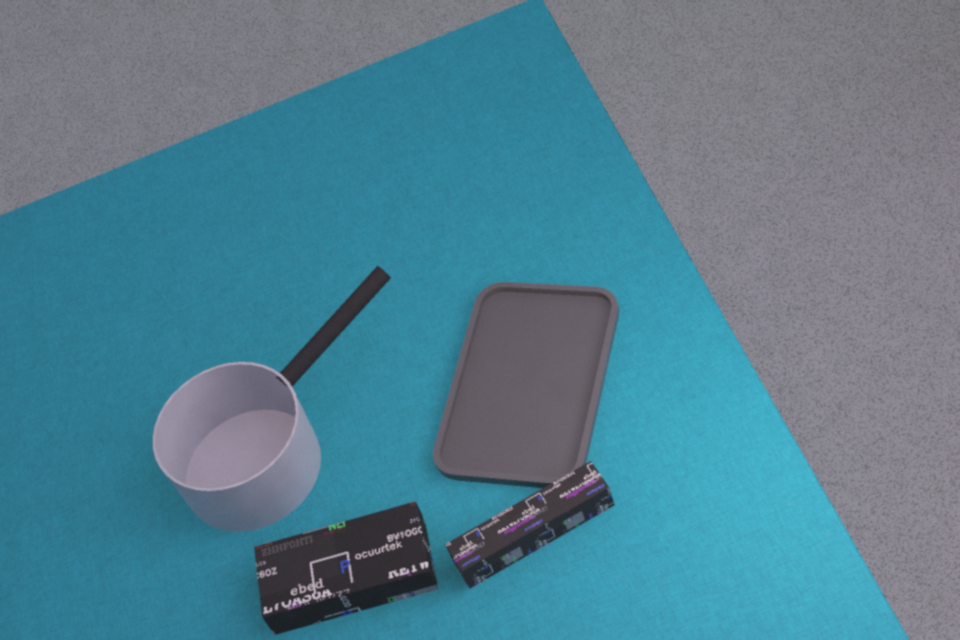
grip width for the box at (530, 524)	0.05 meters
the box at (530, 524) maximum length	0.18 meters
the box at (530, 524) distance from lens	1.79 meters
